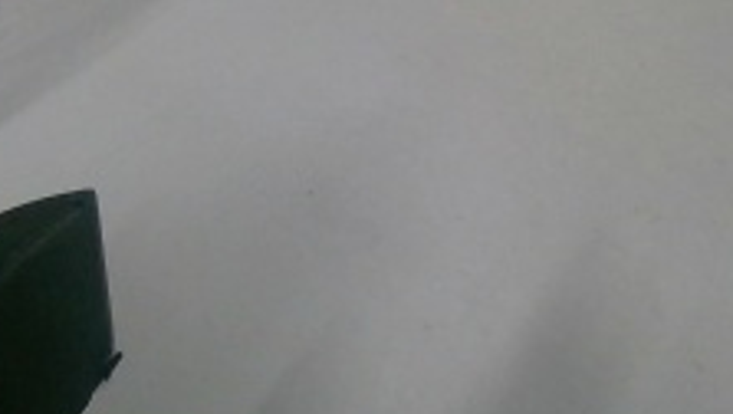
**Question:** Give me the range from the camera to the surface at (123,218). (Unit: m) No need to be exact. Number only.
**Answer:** 0.15

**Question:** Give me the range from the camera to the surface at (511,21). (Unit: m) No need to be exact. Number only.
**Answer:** 0.20

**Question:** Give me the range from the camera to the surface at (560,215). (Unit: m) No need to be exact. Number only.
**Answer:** 0.17

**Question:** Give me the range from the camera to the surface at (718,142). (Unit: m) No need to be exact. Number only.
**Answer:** 0.19

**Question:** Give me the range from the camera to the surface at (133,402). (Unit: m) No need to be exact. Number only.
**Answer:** 0.13

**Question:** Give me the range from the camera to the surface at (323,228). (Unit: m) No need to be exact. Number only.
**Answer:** 0.16

